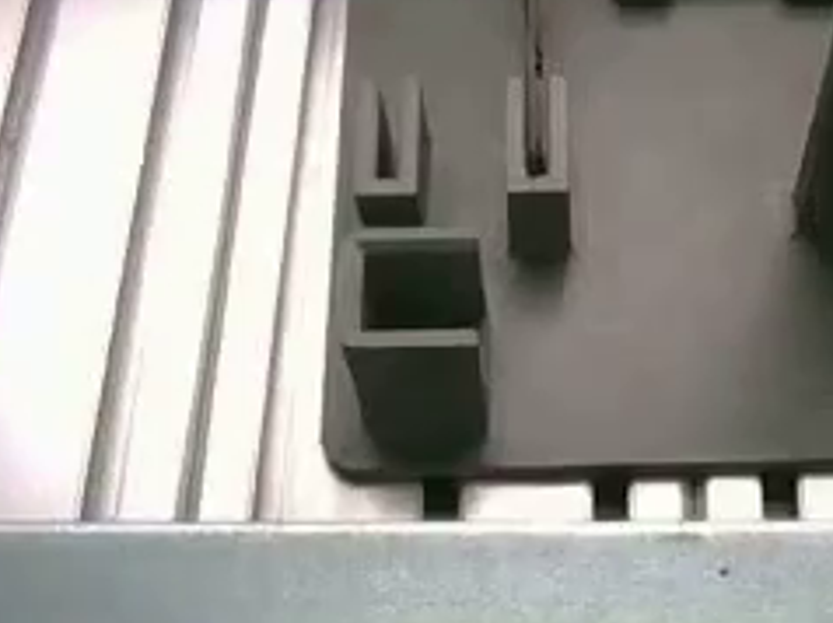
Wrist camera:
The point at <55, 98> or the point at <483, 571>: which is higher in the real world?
the point at <483, 571>
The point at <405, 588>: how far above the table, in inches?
6.6 inches
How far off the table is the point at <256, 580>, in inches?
6.6 inches
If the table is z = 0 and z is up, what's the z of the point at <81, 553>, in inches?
6.6 inches
